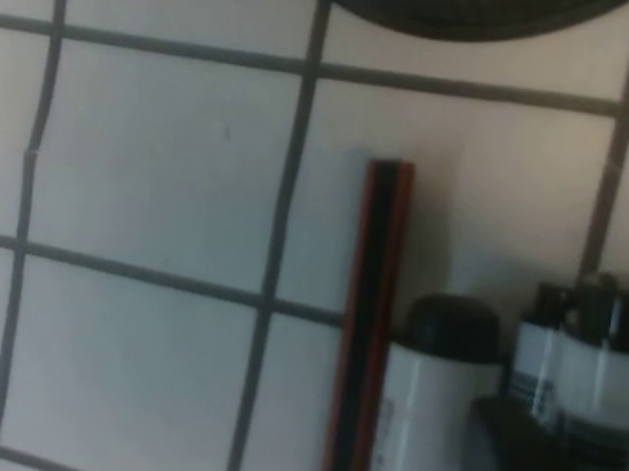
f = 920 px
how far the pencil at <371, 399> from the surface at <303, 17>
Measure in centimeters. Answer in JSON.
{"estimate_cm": 6.1}

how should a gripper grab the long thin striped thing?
pinch it gently across its narrow sides

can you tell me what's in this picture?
a blurry, tilted view of a white tiled wall with dark grout, with a long red and black striped stick and some white containers with dark tops in front of it.

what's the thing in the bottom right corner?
white bottles with dark tops

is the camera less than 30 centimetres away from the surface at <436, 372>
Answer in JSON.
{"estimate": true}

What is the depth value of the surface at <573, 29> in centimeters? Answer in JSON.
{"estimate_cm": 13.7}

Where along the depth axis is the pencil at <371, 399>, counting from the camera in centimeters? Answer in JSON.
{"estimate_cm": 14.3}

